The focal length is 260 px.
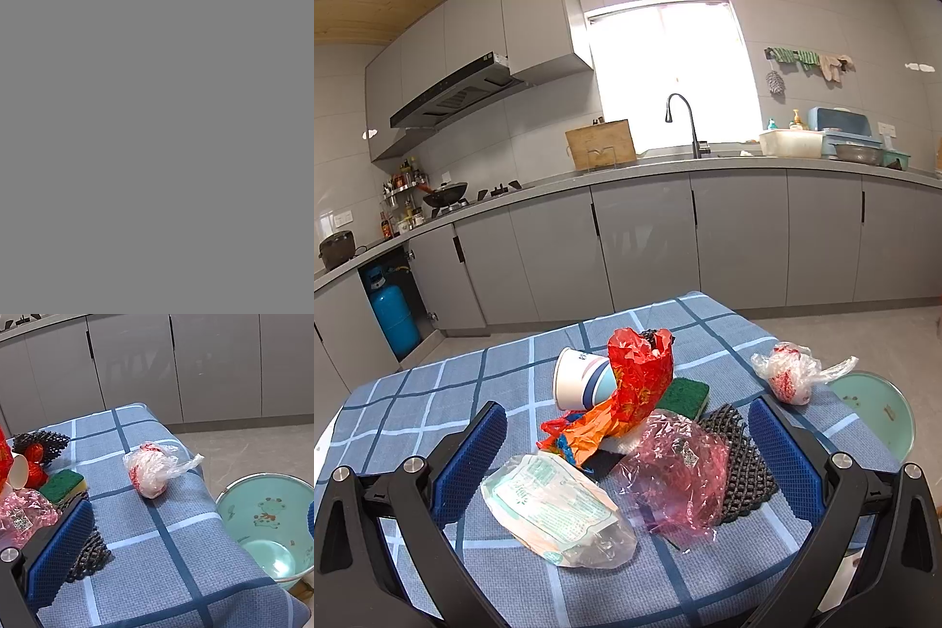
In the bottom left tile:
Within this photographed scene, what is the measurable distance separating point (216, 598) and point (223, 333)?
1.169 metres

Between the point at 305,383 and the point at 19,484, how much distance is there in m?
1.336

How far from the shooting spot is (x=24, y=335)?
124.4 cm

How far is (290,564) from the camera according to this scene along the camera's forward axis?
1.770 feet

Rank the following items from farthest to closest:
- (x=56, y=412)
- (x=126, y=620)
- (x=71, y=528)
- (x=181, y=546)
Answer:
(x=56, y=412) > (x=181, y=546) > (x=126, y=620) > (x=71, y=528)

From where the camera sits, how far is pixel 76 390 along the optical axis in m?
1.404

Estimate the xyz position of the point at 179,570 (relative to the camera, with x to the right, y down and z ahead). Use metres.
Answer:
(0.021, 0.107, 0.269)

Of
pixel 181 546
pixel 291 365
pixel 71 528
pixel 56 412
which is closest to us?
pixel 71 528

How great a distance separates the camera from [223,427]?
1.409 metres

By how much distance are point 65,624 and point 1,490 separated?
181mm

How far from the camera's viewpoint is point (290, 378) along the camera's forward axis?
1159mm

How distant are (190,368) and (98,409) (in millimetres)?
573

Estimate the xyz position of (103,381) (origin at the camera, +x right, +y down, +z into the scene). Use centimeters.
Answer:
(-29.4, -46.5, 134.5)

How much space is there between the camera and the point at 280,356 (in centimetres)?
109.9

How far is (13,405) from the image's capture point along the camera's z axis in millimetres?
1543

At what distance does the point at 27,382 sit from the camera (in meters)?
1.424

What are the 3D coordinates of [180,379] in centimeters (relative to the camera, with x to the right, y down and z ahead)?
(11.2, -45.5, 127.2)

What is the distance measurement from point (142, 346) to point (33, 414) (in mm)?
860

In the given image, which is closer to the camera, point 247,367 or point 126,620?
point 126,620

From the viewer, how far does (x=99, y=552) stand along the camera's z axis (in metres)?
0.295

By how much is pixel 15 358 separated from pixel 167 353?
3.090 ft

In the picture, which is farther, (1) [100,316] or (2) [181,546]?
(1) [100,316]
